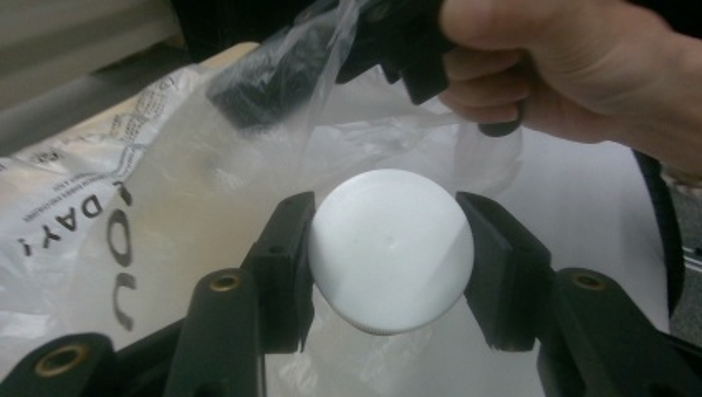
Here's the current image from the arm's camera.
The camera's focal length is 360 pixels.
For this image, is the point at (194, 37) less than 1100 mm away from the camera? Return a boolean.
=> False
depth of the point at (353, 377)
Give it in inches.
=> Around 8.5 in.
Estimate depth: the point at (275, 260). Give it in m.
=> I'd say 0.069 m.
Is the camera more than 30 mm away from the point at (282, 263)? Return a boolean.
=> True
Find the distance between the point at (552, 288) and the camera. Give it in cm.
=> The camera is 6.5 cm from the point at (552, 288).
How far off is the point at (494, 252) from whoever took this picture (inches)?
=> The camera is 2.9 in from the point at (494, 252).
